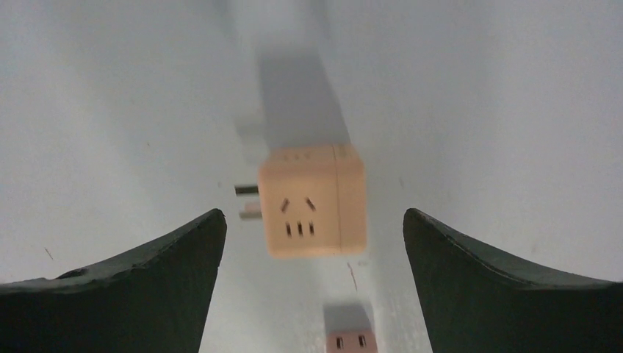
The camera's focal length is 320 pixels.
Query: Distance between end-effector fingertips and the orange plug cube at (323,198), in m? Roughly is fine.
Result: 0.02
